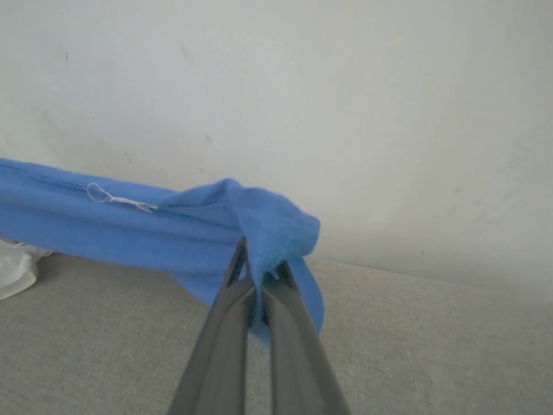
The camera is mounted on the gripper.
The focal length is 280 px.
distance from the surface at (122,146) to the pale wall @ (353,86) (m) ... 0.289
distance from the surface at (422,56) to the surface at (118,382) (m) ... 0.339
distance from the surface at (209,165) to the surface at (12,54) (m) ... 0.258
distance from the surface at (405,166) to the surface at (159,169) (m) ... 0.300
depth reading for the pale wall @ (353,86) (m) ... 0.270
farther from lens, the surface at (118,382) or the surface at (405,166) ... surface at (405,166)
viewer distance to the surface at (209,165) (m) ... 0.355
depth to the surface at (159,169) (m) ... 0.372
